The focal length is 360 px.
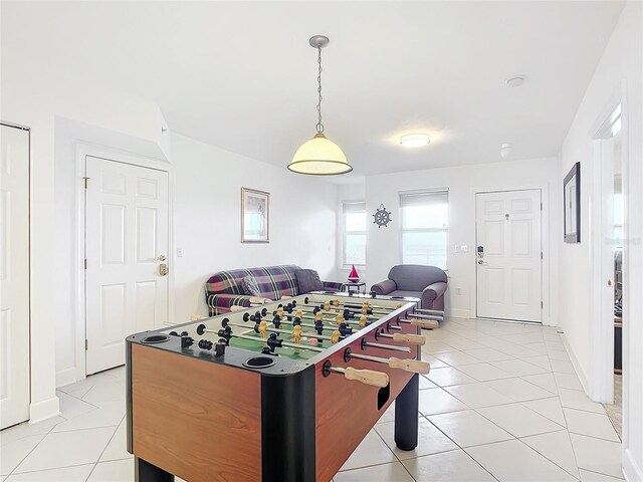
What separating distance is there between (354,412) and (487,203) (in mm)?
5038

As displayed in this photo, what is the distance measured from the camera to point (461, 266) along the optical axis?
224 inches

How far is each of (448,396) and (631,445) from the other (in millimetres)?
1164

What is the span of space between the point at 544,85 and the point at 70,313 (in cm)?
424

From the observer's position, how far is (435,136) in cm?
411

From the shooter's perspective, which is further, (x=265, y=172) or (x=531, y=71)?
(x=265, y=172)

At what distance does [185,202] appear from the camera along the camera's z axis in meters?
4.05

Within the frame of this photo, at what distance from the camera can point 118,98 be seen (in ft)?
9.36

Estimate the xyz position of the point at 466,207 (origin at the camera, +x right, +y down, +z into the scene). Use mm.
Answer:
(2260, -524, 5660)

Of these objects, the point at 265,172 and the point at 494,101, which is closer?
the point at 494,101

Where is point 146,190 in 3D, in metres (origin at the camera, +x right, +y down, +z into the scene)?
(-1.75, -0.51, 3.63)

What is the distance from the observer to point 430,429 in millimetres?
2291

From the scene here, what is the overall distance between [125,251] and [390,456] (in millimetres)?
2873

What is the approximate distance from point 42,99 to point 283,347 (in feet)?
7.80

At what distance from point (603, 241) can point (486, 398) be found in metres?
1.40

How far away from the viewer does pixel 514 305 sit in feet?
17.6

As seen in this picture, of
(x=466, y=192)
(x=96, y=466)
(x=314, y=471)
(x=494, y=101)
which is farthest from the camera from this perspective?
(x=466, y=192)

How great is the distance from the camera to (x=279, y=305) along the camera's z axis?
2225 mm

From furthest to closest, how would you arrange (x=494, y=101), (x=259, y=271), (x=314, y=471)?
1. (x=259, y=271)
2. (x=494, y=101)
3. (x=314, y=471)

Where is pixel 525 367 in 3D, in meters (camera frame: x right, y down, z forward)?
(1.91, 1.18, 3.39)

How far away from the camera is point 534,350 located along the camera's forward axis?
153 inches

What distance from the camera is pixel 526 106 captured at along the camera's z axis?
3.23 meters
